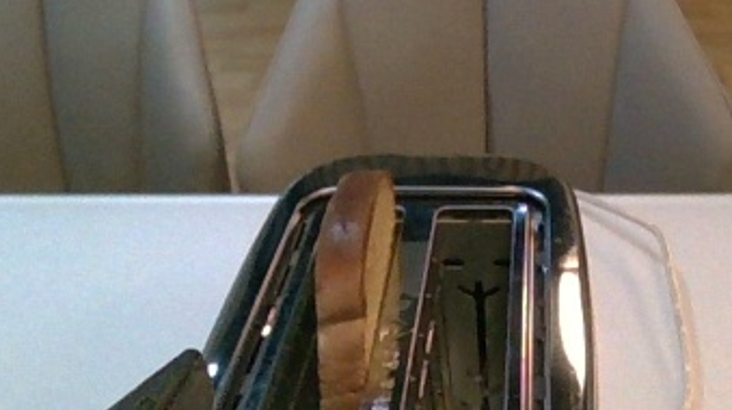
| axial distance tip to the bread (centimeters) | 20.3 |
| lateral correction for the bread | left |
